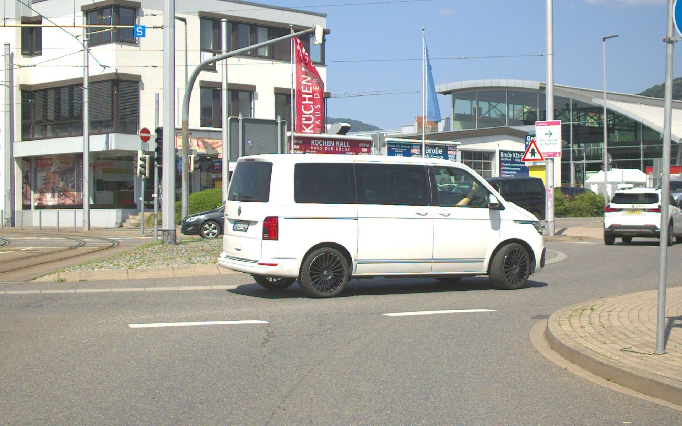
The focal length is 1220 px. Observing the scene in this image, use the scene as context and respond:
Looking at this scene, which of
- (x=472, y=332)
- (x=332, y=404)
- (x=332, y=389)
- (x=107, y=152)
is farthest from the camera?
(x=107, y=152)

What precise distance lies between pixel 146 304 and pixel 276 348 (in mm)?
4827

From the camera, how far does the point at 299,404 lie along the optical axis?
8824 mm

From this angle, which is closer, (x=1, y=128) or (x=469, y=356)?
(x=469, y=356)

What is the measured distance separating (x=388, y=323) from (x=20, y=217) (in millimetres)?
50566

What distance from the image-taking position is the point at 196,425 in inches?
312

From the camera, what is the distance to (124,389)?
9.26 meters

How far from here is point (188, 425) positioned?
7.94 metres

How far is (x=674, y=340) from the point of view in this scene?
36.5 feet

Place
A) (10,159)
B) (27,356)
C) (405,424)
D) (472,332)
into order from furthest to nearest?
(10,159) → (472,332) → (27,356) → (405,424)

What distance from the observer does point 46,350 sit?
11.4 metres

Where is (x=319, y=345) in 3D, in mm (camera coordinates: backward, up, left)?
(-11774, -1313, 191)

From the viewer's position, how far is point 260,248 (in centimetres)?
1601

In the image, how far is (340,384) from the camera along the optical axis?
9482mm

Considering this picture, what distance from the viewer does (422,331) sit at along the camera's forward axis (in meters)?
13.0

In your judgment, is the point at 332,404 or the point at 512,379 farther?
the point at 512,379

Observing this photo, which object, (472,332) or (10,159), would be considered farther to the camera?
(10,159)

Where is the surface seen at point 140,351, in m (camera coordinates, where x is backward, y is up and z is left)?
(-11.42, -1.34, 1.86)

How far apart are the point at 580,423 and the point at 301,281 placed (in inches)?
336

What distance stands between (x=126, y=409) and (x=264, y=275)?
7.57m

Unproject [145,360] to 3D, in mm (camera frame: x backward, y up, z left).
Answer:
(-10751, -1333, 1705)

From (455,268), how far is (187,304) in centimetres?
382

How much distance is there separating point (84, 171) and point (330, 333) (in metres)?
48.8
